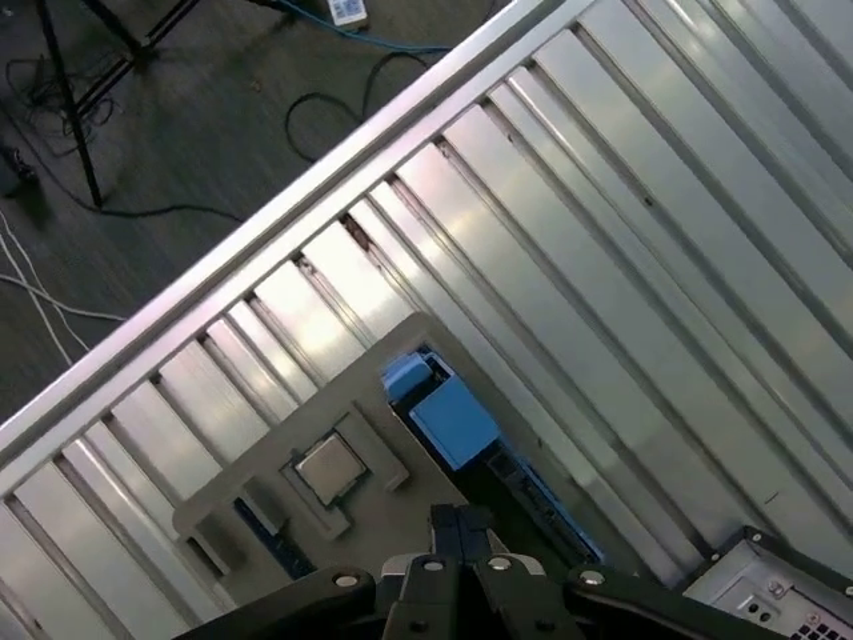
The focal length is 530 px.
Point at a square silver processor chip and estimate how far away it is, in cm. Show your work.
Pixel: (329, 467)
Edges: (310, 486), (351, 450)
Size in pixels = √((351 - 310)² + (486 - 450)²) = 55 px
Physical size ≈ 3.2 cm
Depth = focal length × physical size / size in pixels = 530 × 3.2 / 55 = 30.8 cm
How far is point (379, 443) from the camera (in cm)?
32.0
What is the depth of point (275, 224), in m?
0.343
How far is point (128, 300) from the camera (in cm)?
117.5
